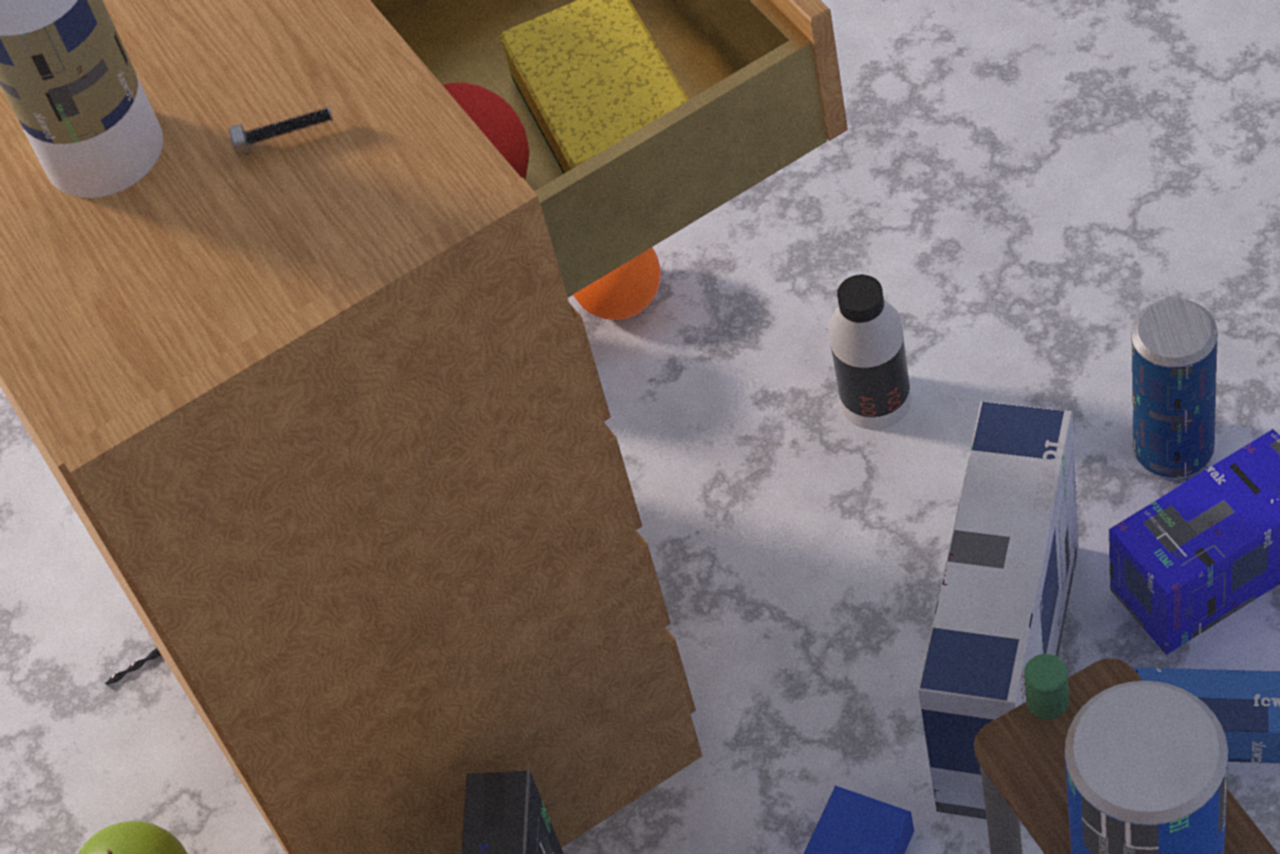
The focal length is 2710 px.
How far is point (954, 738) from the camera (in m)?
1.584
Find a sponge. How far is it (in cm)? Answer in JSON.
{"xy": [589, 76], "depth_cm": 139.9}
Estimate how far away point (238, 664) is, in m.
1.382
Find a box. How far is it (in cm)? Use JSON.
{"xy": [998, 588], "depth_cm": 157.4}
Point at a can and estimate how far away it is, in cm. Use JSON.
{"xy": [1174, 387], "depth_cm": 169.3}
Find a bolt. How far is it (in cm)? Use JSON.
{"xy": [275, 129], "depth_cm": 130.3}
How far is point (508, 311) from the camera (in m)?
1.311
